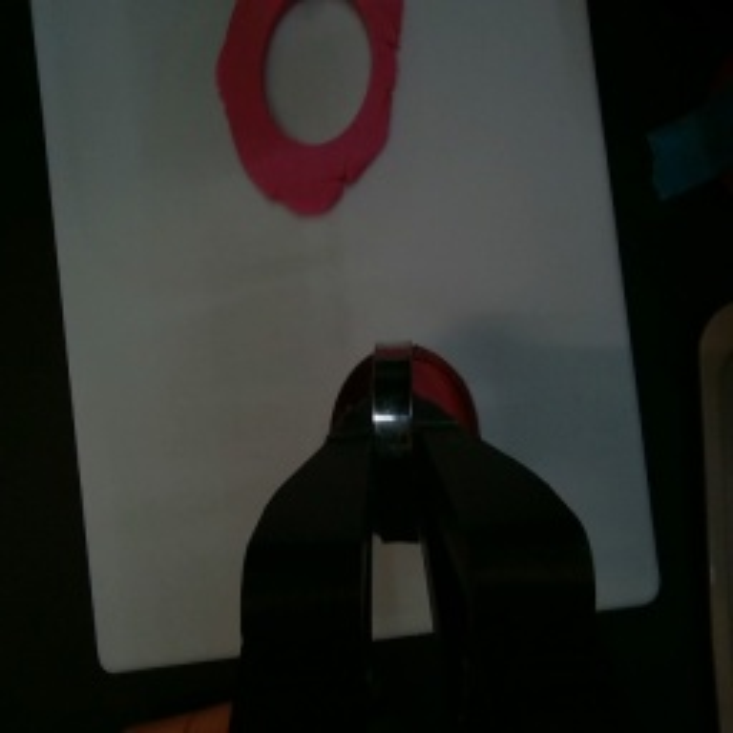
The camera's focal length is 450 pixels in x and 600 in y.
[request] Give the 3D distance separating the spot at 98,47 and the spot at 565,419. Tell me briefly.
[reply] Around 261 millimetres.
[request] What's the camera depth reading for the spot at 107,410? Answer in a sentence.
[reply] It's roughly 219 millimetres from the lens.
[request] Depth reading at the spot at 422,267? Answer in a sentence.
[reply] It's roughly 198 millimetres from the lens.
[request] Depth of the spot at 98,47 from the viewer? Tell me briefly.
[reply] Maybe 224 millimetres.
